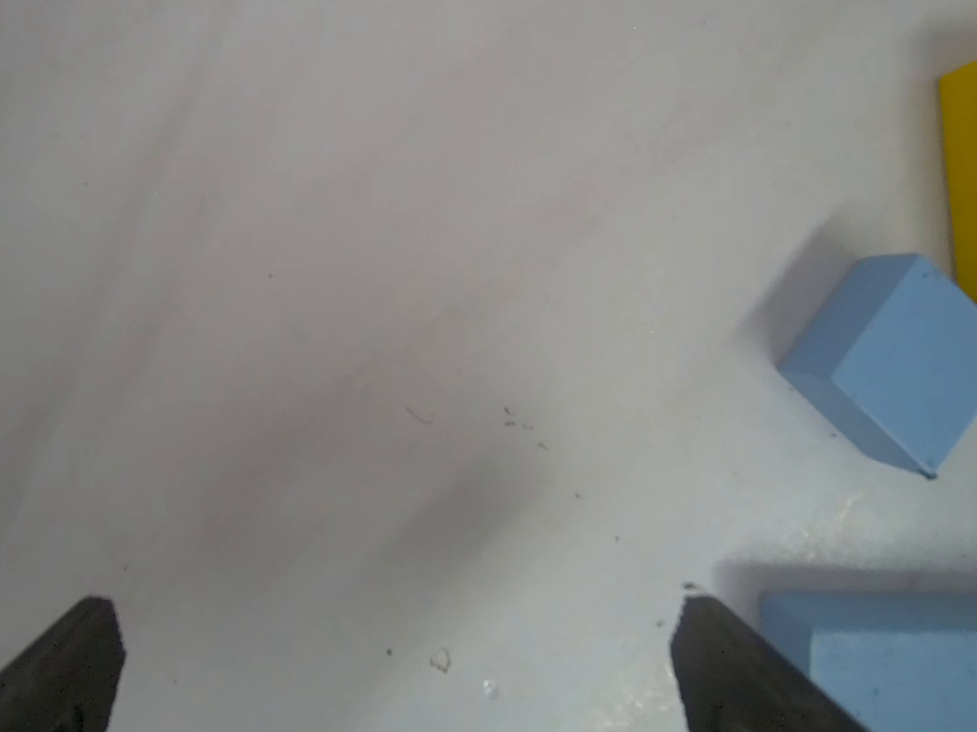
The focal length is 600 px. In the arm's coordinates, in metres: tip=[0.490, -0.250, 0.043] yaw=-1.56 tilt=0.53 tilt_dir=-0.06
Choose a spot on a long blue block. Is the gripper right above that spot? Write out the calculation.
Long blue block: at (968, 678)
Going straight down, the gripper lands at: (394, 564)
Offset right in the picture ≈ 0.112 m
Offset up in the picture ≈ -0.018 m
Picture right, in the arm's axes = (cos(yaw), sin(yaw)) = (cos(-1.56), sin(-1.56)) = (0.011, -1.000)
Picture up, in the arm's axes = (-sin(yaw), cos(yaw)) = (1.000, 0.011)
Move = offset right * picture right + offset up * picture up = 0.112 * (0.011, -1.000) + (-0.018) * (1.000, 0.011) = (-0.017, -0.112) m
Target = tip + move = (0.490, -0.250) + (-0.017, -0.112) = (0.473, -0.362) m
Length of the move = sqrt((-0.017)^2 + (-0.112)^2) = 0.113 m
Lined up (within 0.02 m)? 0.113 >= 0.02, so no
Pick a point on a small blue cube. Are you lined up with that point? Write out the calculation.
Small blue cube: at (902, 359)
Going straight down, the gripper lands at: (394, 564)
Offset right in the picture ≈ 0.098 m
Offset up in the picture ≈ 0.040 m
Picture right, in the arm's axes = (cos(yaw), sin(yaw)) = (cos(-1.56), sin(-1.56)) = (0.011, -1.000)
Picture up, in the arm's axes = (-sin(yaw), cos(yaw)) = (1.000, 0.011)
Move = offset right * picture right + offset up * picture up = 0.098 * (0.011, -1.000) + 0.040 * (1.000, 0.011) = (0.041, -0.098) m
Target = tip + move = (0.490, -0.250) + (0.041, -0.098) = (0.531, -0.348) m
Length of the move = sqrt(0.041^2 + (-0.098)^2) = 0.106 m
Lined up (within 0.02 m)? 0.106 >= 0.02, so no
